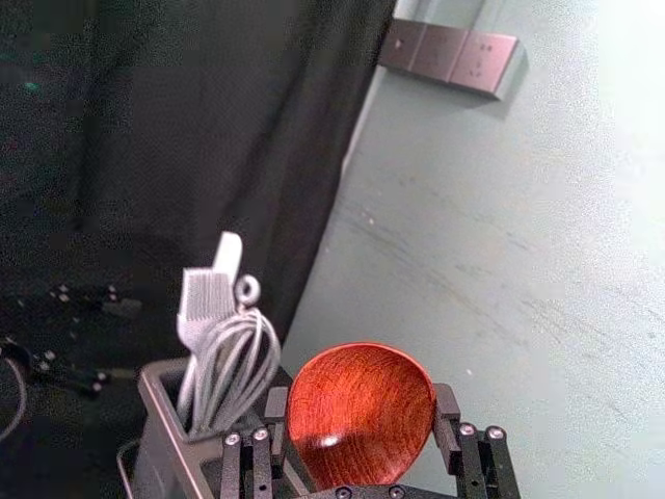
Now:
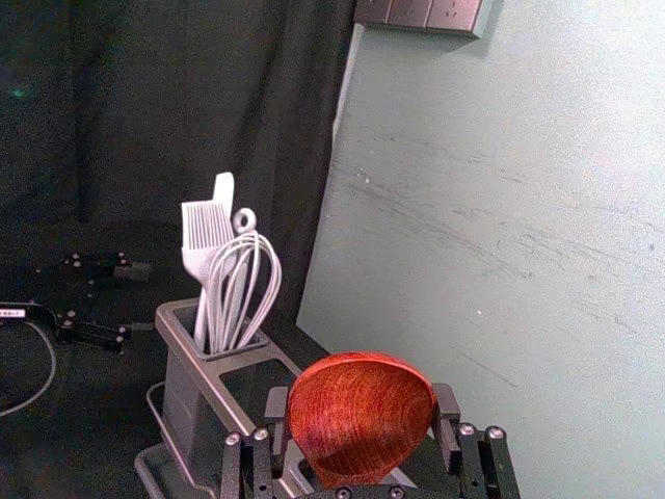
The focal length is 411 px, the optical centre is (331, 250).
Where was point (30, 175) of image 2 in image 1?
[31, 177]
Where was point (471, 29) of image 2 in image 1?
[493, 91]
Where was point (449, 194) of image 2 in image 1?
[452, 249]
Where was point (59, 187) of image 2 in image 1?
[59, 193]
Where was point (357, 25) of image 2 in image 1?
[380, 67]
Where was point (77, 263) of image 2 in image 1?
[63, 297]
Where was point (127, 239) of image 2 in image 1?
[120, 253]
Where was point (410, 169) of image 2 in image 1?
[416, 217]
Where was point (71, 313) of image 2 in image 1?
[49, 354]
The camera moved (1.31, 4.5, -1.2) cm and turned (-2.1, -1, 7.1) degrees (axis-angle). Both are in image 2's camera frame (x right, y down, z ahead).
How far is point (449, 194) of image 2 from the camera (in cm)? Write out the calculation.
Same point in image 1: (452, 249)
Lens distortion: small
With the camera's turn undone = (452, 249) rotated by (2.1, 1, -7.1) degrees = (458, 218)
Disparity in y = 218 − 194 = 24 px
Pixels from centre = 218 − 250 = -32 px
Depth = (focal length × move down − pixels from centre × move ahead) ÷ disparity = (411 × 4.5 − (-32) × (-1.2)) ÷ 24 = (1849.5 − 38.4) ÷ 24 = 1811.1 ÷ 24 = 75.5 cm
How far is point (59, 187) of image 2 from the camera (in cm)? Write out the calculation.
Same point in image 1: (59, 193)
Lens distortion: small
With the camera's turn undone = (59, 193) rotated by (2.1, 1, -7.1) degrees = (62, 212)
Disparity in y = 212 − 187 = 25 px
Pixels from centre = 212 − 250 = -38 px
Depth = (focal length × move down − pixels from centre × move ahead) ÷ disparity = (411 × 4.5 − (-38) × (-1.2)) ÷ 25 = (1849.5 − 45.6) ÷ 25 = 1803.9 ÷ 25 = 72.2 cm
